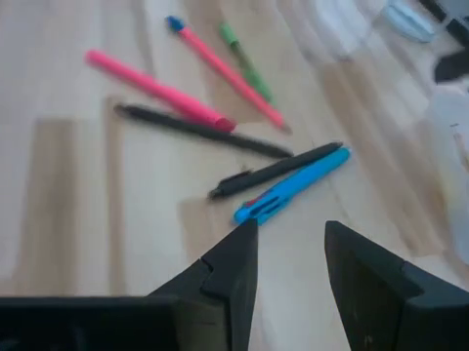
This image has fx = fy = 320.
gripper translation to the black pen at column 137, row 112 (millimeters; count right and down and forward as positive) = [-106, -18, +147]
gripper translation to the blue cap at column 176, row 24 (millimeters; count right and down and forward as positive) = [-99, -89, +263]
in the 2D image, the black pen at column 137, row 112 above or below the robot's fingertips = above
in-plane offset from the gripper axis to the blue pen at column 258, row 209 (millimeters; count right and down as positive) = [-14, +43]
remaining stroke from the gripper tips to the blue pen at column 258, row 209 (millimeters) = 106
